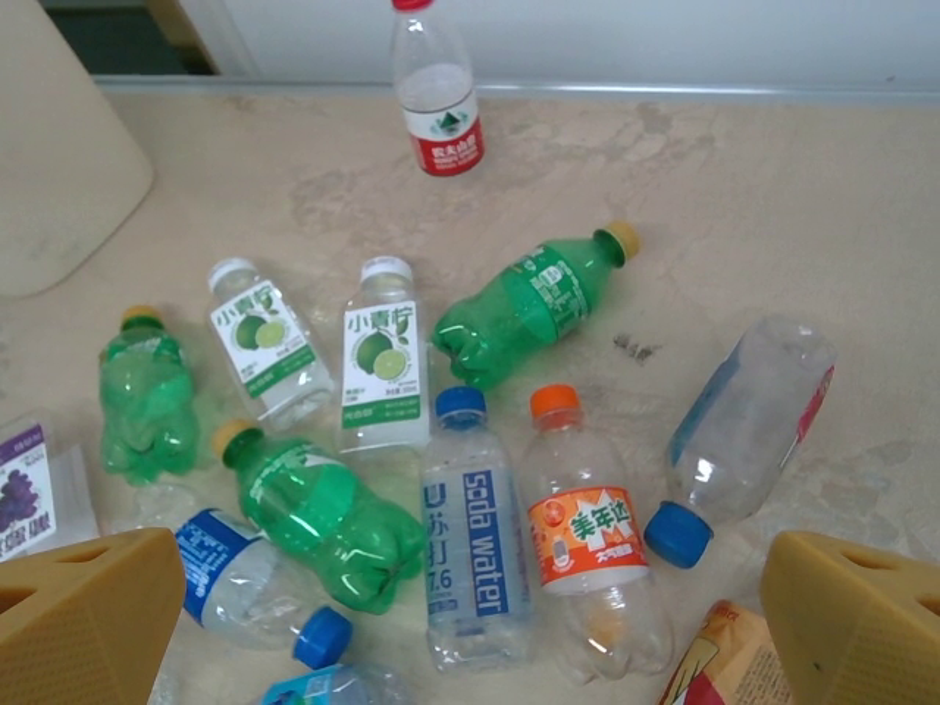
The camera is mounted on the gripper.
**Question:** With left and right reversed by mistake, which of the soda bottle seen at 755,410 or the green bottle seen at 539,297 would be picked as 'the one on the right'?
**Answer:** the green bottle

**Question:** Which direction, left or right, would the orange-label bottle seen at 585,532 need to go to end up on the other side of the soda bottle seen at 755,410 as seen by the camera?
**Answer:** right

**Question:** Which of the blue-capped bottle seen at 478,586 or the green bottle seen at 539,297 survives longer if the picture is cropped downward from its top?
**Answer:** the blue-capped bottle

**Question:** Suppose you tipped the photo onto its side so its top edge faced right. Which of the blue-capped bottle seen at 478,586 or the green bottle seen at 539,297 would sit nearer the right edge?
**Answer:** the green bottle

